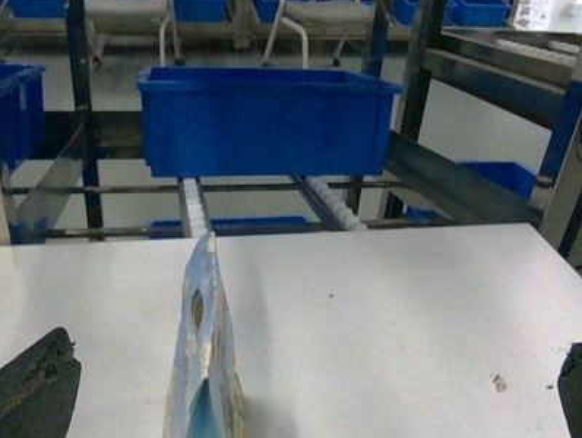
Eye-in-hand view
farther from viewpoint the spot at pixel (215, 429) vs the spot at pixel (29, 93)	spot at pixel (29, 93)
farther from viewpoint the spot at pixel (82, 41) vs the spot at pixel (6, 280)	spot at pixel (82, 41)
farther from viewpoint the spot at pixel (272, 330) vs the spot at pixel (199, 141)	spot at pixel (199, 141)
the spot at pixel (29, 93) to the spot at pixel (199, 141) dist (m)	0.369
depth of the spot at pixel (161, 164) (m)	1.038
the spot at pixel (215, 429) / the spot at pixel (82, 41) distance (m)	1.072
